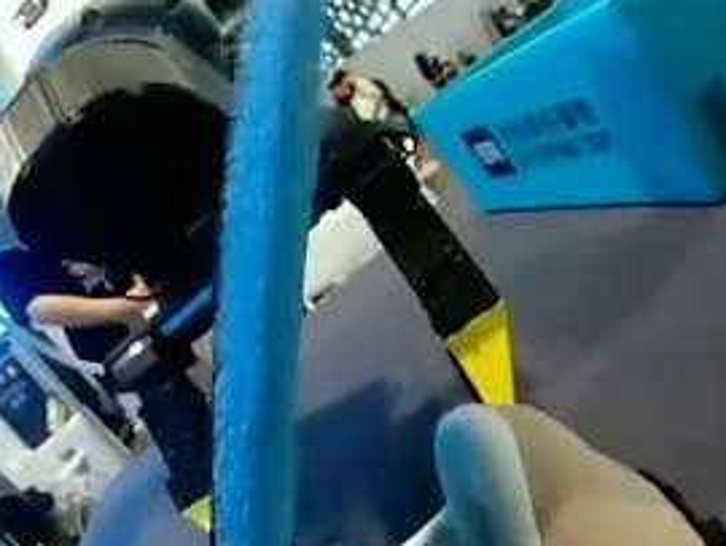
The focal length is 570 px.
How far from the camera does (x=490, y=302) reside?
0.162 meters

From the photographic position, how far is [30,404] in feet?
12.264

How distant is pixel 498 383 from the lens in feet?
0.511

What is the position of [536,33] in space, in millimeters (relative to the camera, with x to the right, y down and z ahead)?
(237, -313, 670)

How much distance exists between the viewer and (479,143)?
551mm

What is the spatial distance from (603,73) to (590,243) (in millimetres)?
129

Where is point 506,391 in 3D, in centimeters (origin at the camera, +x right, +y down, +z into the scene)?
(4.2, 3.2, 15.5)

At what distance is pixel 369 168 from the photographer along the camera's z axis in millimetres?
177

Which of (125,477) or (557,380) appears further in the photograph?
(125,477)

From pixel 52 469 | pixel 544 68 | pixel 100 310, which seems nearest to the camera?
pixel 544 68

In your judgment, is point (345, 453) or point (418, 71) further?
point (418, 71)

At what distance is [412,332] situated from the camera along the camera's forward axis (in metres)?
0.503

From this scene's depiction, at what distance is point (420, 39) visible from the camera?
7178mm

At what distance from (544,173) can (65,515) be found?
3937 millimetres

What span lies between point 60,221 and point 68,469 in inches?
166.50

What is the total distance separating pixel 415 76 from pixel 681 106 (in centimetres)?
741.4

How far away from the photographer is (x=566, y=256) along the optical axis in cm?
41.9

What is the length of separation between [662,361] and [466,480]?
203mm

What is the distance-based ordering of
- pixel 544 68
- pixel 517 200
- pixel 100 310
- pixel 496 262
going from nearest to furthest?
pixel 544 68, pixel 496 262, pixel 517 200, pixel 100 310

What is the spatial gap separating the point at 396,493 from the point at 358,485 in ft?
0.135

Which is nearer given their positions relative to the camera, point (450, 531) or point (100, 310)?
point (450, 531)

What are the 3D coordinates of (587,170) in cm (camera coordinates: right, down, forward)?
(18.4, -8.7, 43.1)

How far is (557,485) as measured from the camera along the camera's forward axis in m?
0.081
